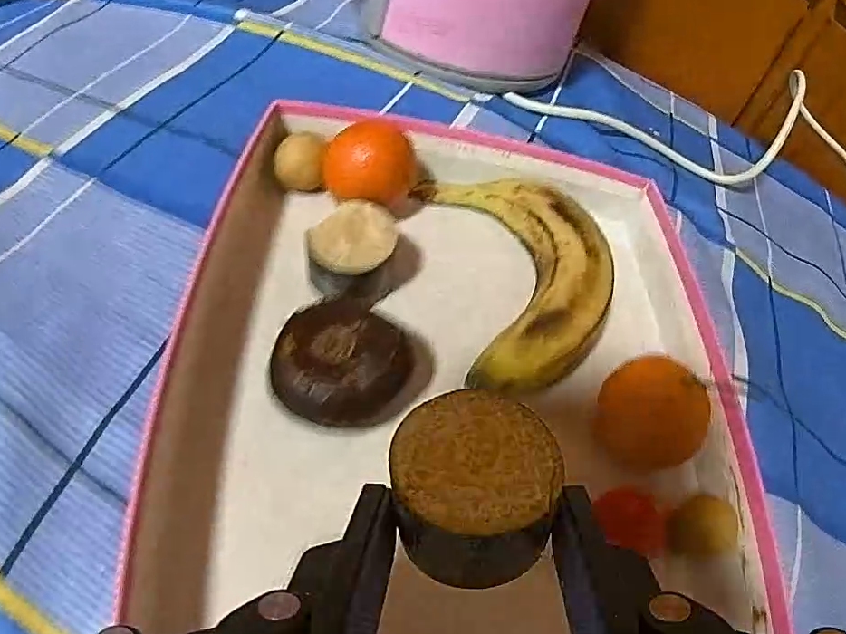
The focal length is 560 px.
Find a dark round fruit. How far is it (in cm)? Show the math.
Pixel: (341, 361)
Edge pixels: (283, 328), (393, 401)
Apparent size = sqrt((393 - 283)^2 + (401 - 328)^2) = 132 px
Physical size ≈ 3.9 cm
Depth = focal length * physical size / apparent size = 560 * 3.9 / 132 = 16.5 cm
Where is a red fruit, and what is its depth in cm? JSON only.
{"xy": [629, 516], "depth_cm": 15.7}
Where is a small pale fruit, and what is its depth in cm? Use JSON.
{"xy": [302, 153], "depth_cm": 20.9}
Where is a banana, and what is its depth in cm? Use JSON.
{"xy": [563, 316], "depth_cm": 19.0}
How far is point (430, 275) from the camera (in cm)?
21.8
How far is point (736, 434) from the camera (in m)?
0.184
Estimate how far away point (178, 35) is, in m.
0.281
